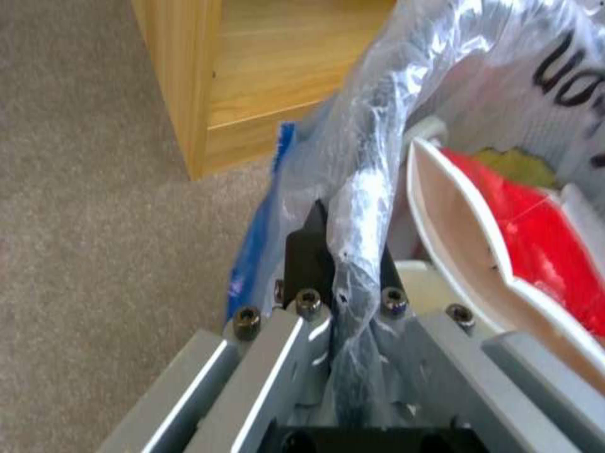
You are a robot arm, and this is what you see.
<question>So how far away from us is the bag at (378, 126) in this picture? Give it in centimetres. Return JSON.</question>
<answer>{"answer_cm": 11.7}</answer>
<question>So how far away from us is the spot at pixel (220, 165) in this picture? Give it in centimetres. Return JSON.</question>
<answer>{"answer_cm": 49.1}</answer>
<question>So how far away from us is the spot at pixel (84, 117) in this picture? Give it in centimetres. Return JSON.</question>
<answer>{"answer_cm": 45.5}</answer>
